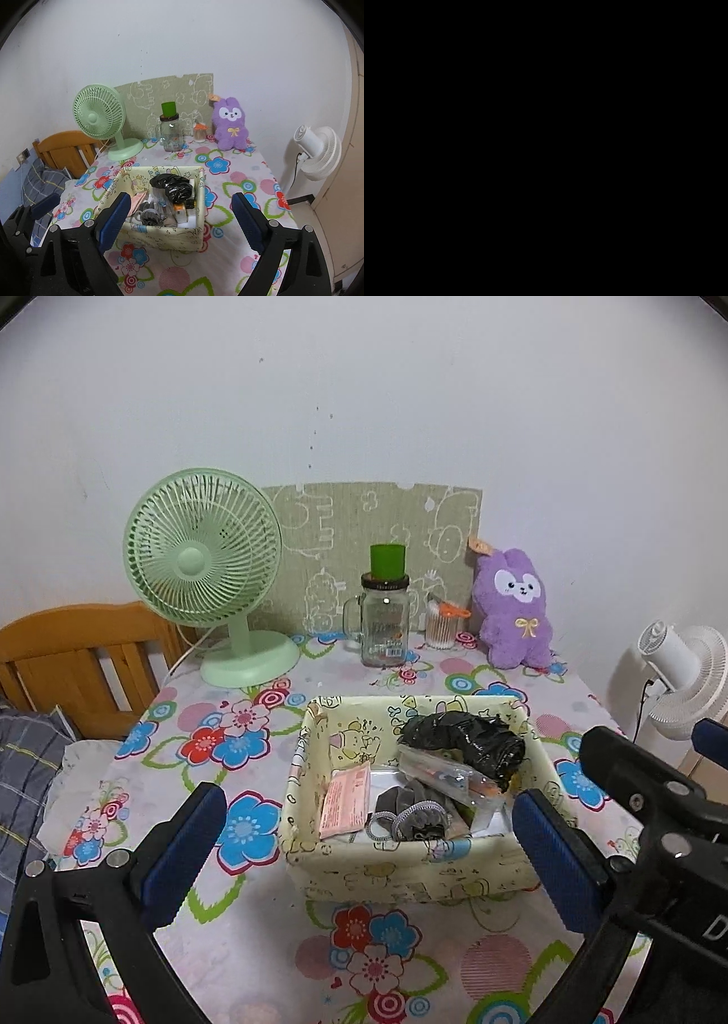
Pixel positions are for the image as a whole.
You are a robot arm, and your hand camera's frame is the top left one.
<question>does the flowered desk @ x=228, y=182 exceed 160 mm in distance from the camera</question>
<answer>yes</answer>
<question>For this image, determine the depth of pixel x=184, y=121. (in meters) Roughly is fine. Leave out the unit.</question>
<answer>0.63</answer>
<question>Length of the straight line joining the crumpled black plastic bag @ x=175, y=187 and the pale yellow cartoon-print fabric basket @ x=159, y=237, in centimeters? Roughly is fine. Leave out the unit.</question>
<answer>9</answer>
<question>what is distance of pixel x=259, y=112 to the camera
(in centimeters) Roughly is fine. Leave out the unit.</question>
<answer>57</answer>
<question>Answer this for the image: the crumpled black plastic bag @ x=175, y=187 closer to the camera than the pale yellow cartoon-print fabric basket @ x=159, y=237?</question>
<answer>no</answer>
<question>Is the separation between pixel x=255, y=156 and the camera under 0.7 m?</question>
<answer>yes</answer>
